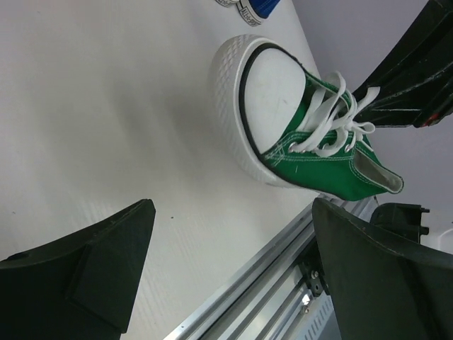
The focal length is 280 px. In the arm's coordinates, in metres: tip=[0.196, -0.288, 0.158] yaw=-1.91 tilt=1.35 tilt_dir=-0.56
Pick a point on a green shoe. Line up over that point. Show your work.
Green shoe: pixel (290, 129)
Going straight down, the gripper lands at: (120, 235)
Gap right in the image ≈ 0.044 m
Gap up in the image ≈ 0.061 m
Image right, in the arm's axes = (cos(yaw), sin(yaw)) = (cos(-1.91), sin(-1.91)) = (-0.333, -0.943)
Image up, in the arm's axes = (-sin(yaw), cos(yaw)) = (0.943, -0.333)
Move = gap right × image right + gap up × image up = 0.044 × (-0.333, -0.943) + 0.061 × (0.943, -0.333) = (0.043, -0.062) m
Goal = tip + move = (0.196, -0.288) + (0.043, -0.062) = (0.239, -0.350) m
Length of the move = √(0.043² + (-0.062)²) = 0.075 m
Lined up already (within 0.02 m)? 0.075 ≥ 0.02, so no
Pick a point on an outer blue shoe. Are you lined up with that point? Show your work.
Outer blue shoe: pixel (253, 10)
Going straight down, the gripper lands at: (120, 235)
Gap right in the image ≈ 0.145 m
Gap up in the image ≈ 0.376 m
Image right, in the arm's axes = (cos(yaw), sin(yaw)) = (cos(-1.91), sin(-1.91)) = (-0.333, -0.943)
Image up, in the arm's axes = (-sin(yaw), cos(yaw)) = (0.943, -0.333)
Move = gap right × image right + gap up × image up = 0.145 × (-0.333, -0.943) + 0.376 × (0.943, -0.333) = (0.306, -0.262) m
Goal = tip + move = (0.196, -0.288) + (0.306, -0.262) = (0.502, -0.550) m
Length of the move = √(0.306² + (-0.262)²) = 0.403 m
Lined up (within 0.02 m)? 0.403 ≥ 0.02, so no
